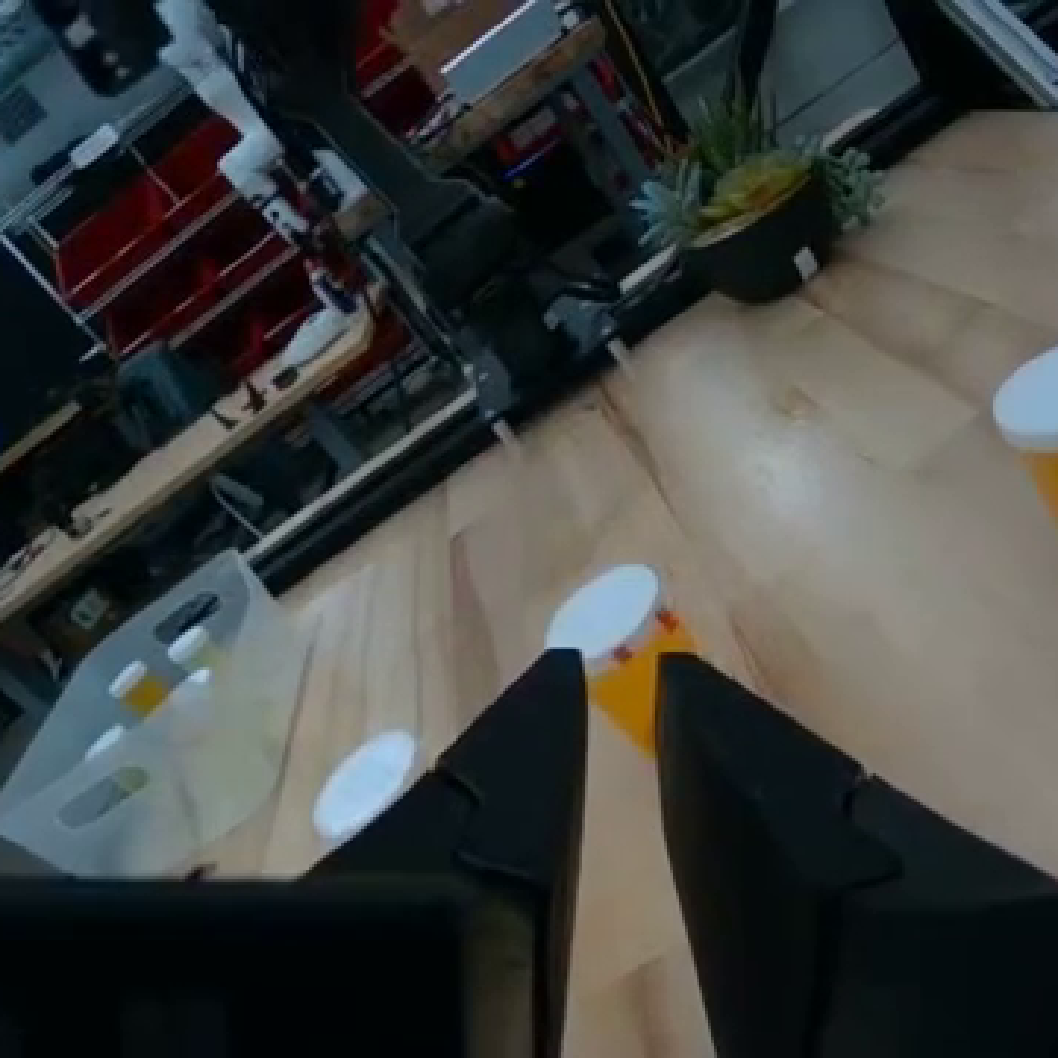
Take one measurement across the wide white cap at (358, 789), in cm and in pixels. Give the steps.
True size ≈ 4.3 cm
Opposite edges: (318, 830), (412, 736)
Size in the image = √((412 − 318)² + (830 − 736)²) = 133 px
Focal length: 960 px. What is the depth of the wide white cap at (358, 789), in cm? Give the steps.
Depth = focal length × true size / size in the image = 960 × 4.3 / 133 = 31.0 cm
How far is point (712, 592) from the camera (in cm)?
41.1
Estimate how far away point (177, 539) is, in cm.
347.3
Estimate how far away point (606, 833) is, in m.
0.334
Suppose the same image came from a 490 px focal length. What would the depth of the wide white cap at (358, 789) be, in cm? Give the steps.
Depth = focal length × true size / size in the image = 490 × 4.3 / 133 = 15.8 cm
